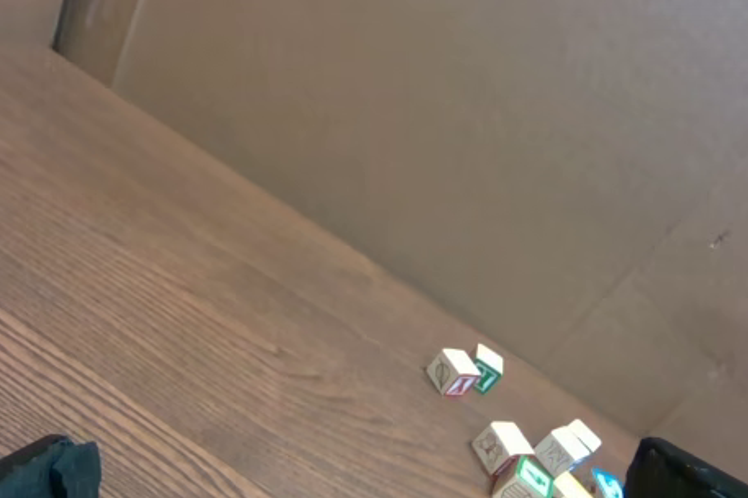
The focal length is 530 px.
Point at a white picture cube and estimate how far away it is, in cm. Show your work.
Pixel: (501, 444)
Edge pixels: (480, 457), (521, 433)
Size in the image = √((521 - 480)² + (457 - 433)²) = 48 px
True size ≈ 3.8 cm
Depth = focal length · true size / size in the image = 530 · 3.8 / 48 = 42.0 cm
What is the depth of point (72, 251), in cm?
37.5
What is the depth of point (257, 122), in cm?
64.9
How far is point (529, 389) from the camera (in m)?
0.574
